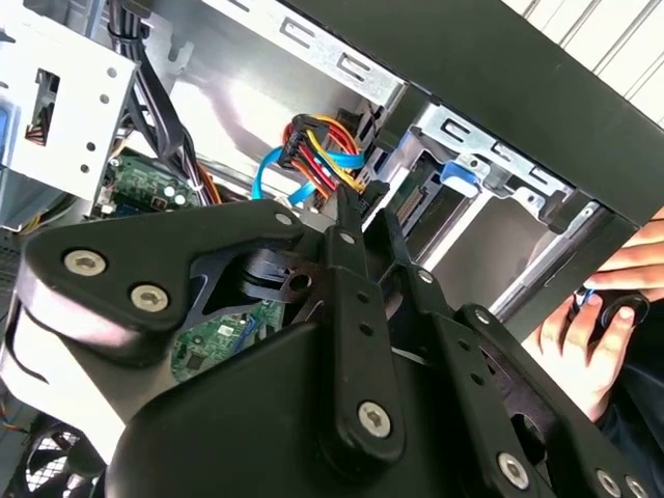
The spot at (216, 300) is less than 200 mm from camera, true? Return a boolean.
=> True
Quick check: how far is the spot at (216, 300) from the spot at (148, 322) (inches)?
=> Roughly 1.7 in
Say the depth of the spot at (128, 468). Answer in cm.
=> Roughly 5.1 cm
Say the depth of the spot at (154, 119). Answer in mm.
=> Roughly 194 mm
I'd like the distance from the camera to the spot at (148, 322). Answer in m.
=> Roughly 0.065 m
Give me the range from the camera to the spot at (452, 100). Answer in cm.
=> Roughly 15.0 cm
